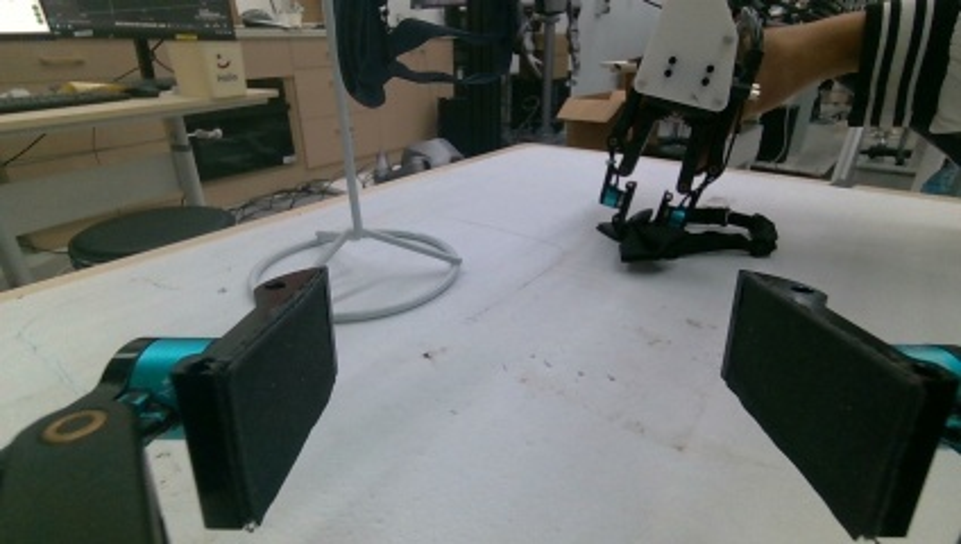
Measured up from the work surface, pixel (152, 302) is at 0.0 cm.
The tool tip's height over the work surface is 8.7 cm.
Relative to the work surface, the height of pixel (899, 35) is 14.3 cm.
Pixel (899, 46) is 13.7 cm above the work surface.
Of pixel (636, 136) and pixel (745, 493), pixel (636, 136) is higher.
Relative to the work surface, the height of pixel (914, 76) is 11.9 cm.
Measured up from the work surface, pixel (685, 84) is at 11.7 cm.
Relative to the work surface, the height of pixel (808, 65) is 12.5 cm.
